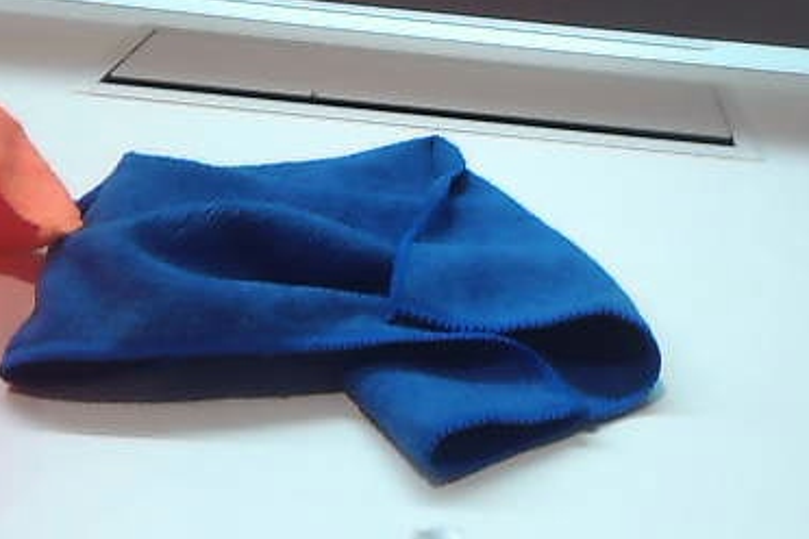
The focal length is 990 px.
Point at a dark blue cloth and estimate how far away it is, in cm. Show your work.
Position in the image: (379, 274)
Opposite edges: (79, 231), (657, 356)
Size in pixels = √((657 − 79)² + (356 − 231)²) = 591 px
Real size ≈ 21.0 cm
Depth = focal length × real size / size in pixels = 990 × 21.0 / 591 = 35.2 cm
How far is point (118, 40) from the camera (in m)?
0.638
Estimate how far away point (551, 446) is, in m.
0.339
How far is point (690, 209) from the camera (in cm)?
50.4
